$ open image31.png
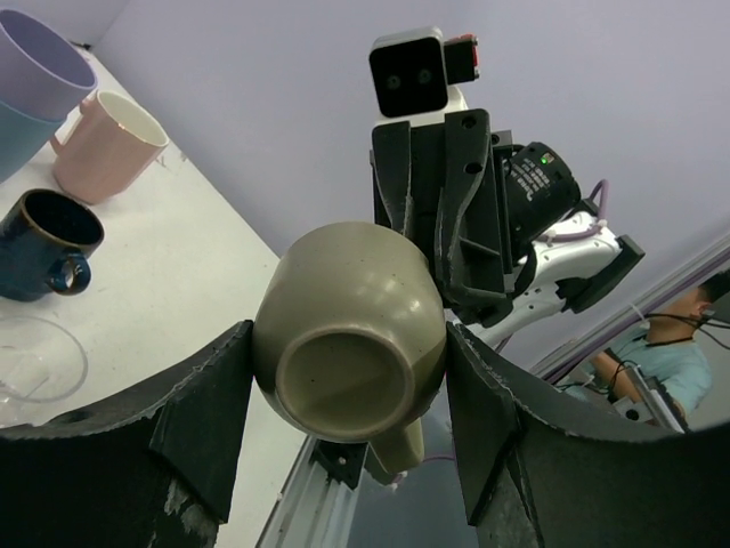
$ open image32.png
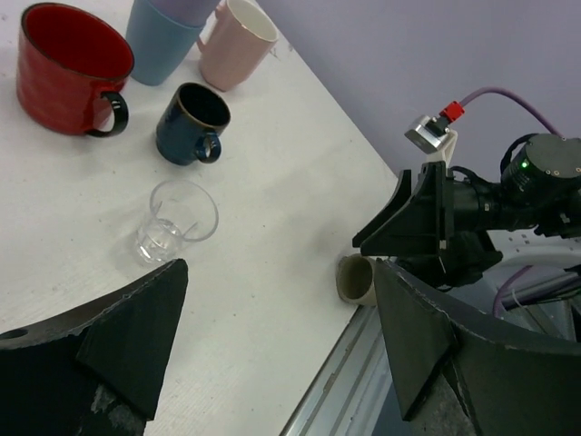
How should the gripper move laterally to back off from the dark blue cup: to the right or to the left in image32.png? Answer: right
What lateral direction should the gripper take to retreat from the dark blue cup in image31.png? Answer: right
